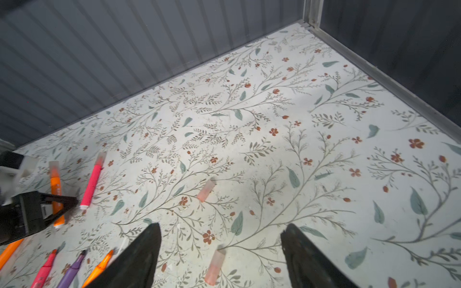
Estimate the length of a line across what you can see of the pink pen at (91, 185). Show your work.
True size ≈ 13.9 cm
Edges: (83, 209), (103, 152)
Apparent size = sqrt((103 - 83)^2 + (209 - 152)^2) = 60 px
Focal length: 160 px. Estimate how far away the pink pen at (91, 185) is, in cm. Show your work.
Distance from the camera = focal length * true size / apparent size = 160 * 13.9 / 60 = 37.1 cm
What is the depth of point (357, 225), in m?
0.204
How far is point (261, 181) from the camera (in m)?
0.270
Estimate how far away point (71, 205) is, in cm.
35.1
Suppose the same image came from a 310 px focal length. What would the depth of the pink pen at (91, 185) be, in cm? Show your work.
Distance from the camera = focal length * true size / apparent size = 310 * 13.9 / 60 = 71.8 cm
